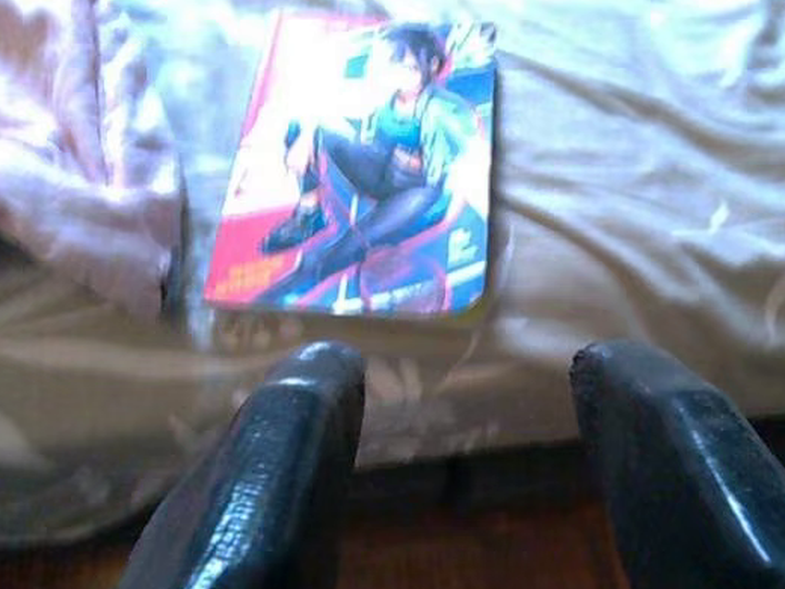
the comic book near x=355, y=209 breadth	145mm
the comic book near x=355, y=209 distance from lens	336mm
